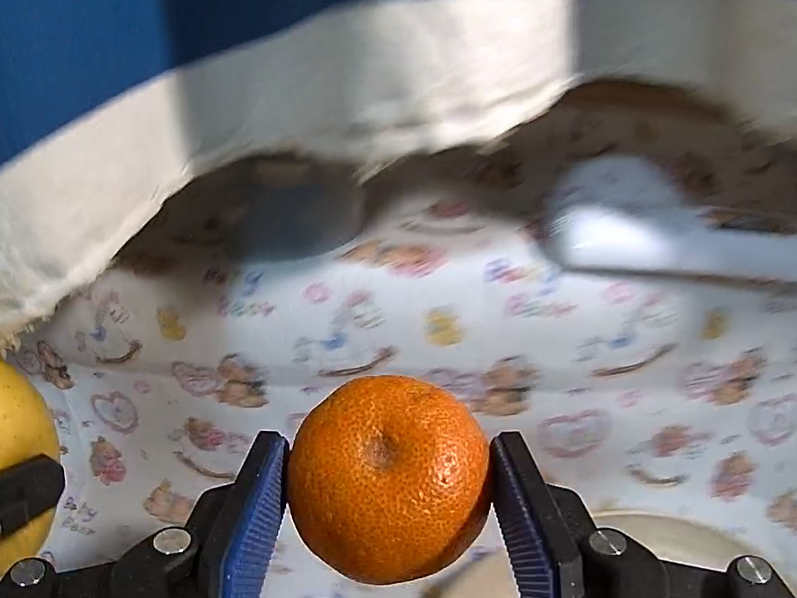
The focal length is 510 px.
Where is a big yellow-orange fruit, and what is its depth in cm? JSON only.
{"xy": [387, 464], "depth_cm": 10.2}
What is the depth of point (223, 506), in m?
0.09
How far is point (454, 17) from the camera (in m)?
0.12
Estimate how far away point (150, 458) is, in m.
0.28
